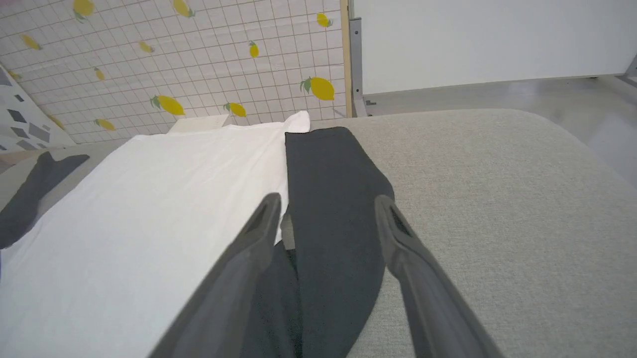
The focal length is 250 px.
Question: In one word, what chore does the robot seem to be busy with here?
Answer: Folding

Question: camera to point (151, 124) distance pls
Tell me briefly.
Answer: 1006mm or so.

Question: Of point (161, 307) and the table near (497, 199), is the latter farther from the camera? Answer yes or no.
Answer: Yes.

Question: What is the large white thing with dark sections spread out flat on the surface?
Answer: A piece of clothing

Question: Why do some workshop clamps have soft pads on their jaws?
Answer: The pads keep the clamp from denting or scratching the piece it holds.

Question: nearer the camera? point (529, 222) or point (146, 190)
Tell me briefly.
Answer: Point (529, 222) is closest.

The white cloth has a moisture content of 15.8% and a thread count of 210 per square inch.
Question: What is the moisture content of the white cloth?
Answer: 15.8%

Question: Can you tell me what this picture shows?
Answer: A gripper's two dark fingers reach over a white and black garment laid on a speckled grey surface, with a lemon-patterned grid panel behind it.

